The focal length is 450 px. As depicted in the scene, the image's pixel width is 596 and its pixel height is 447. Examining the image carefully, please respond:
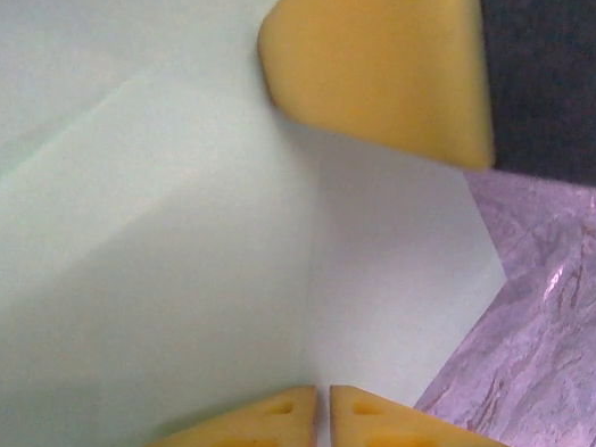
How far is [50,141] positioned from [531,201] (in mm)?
121

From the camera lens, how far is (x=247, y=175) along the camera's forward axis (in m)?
0.079

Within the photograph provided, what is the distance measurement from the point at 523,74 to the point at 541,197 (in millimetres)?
97

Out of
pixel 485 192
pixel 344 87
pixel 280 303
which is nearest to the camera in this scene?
pixel 344 87

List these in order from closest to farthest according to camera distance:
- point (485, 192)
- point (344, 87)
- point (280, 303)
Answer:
point (344, 87) < point (280, 303) < point (485, 192)

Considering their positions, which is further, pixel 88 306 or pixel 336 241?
pixel 336 241

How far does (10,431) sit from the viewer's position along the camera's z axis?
0.064m

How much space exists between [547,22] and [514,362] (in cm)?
11.9

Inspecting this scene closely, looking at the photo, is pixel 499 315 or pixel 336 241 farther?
pixel 499 315

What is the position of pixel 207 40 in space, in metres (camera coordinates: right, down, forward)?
(-0.014, -0.029, 0.072)

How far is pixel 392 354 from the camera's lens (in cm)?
10.4

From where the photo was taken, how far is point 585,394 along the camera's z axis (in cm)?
16.7

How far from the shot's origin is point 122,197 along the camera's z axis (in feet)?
0.223

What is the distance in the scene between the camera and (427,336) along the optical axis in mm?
110

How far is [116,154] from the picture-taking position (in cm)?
6.7

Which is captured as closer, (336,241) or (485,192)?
(336,241)

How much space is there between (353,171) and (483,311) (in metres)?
0.062

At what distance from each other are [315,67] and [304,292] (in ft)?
0.142

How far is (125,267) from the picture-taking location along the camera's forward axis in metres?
0.070

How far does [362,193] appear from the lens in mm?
93

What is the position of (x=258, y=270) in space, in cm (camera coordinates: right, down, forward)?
(-0.7, 0.9, 8.2)

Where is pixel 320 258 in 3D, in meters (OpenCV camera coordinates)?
(0.004, 0.007, 0.089)

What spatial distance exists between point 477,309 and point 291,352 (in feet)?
0.196
